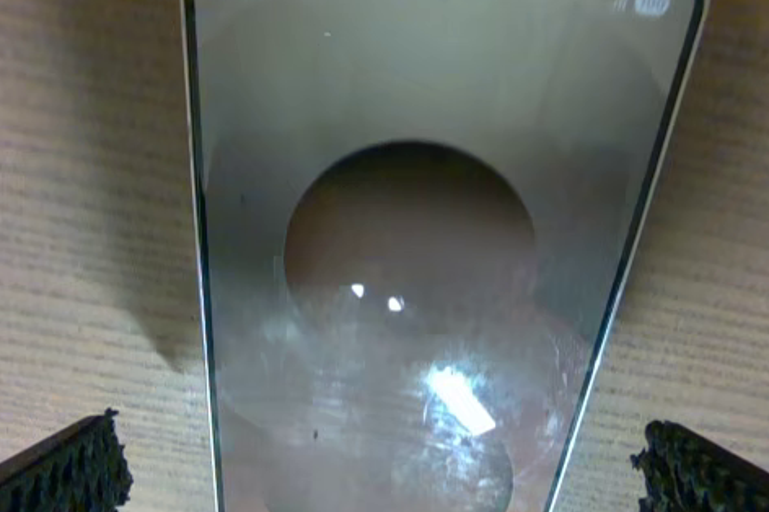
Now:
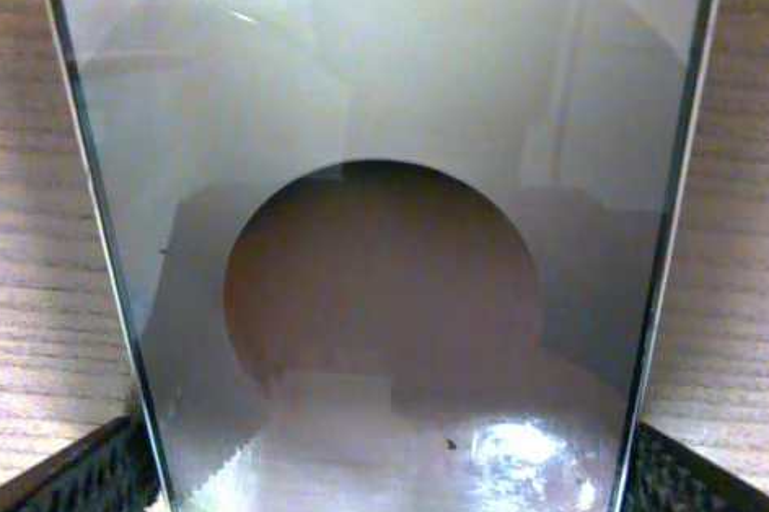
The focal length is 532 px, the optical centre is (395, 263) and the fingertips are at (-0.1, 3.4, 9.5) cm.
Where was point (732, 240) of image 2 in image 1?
[671, 233]
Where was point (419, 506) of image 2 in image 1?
[418, 423]
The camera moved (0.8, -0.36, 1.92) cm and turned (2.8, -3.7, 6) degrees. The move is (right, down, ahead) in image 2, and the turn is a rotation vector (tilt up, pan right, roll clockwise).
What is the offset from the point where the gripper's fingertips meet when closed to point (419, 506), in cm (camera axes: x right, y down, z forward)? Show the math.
Same point in image 1: (418, 423)
Lens distortion: small
Corrected for the turn = (418, 423) rotated by (-2.8, 3.7, -6) degrees = (472, 448)
Shift in y = 448 - 506 = -58 px
Pixels from centre = 448 - 263 = 185 px
Depth = (focal length * move down - pixels from centre * move ahead) / shift = (532 * (-0.36) - 185 * 1.92) / (-58) = (-191.52 - 355.2) / (-58) = -546.72 / (-58) = 9.4 cm
Right of the camera = (x - centre x) * depth / focal length = (419 - 395) * 9.4 / 532 = 0.4 cm
Down from the camera = (y - centre y) * depth / focal length = (506 - 263) * 9.4 / 532 = 4.3 cm
Offset = (right, down, depth) - fingertips = (0.4, 4.3, 9.4) - (-0.1, 3.4, 9.5) = (0.5, 0.9, -0.1) cm
Is that point where the fingertips would close? yes
